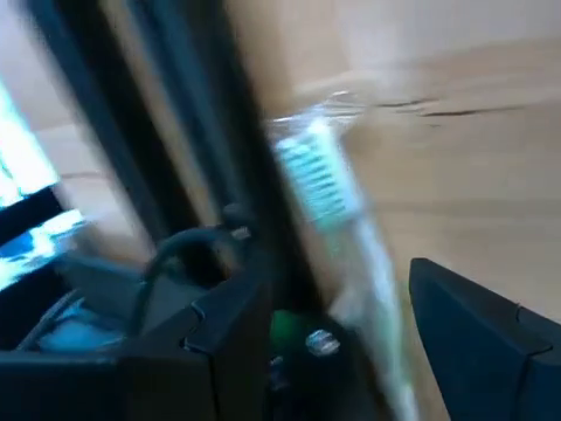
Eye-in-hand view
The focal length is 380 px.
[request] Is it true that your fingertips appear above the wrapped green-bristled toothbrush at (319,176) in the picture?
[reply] no
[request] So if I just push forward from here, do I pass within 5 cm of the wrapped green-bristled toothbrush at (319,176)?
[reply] yes
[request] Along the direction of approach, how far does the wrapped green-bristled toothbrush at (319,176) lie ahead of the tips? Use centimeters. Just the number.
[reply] 3.1
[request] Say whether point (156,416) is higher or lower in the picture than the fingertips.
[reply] lower
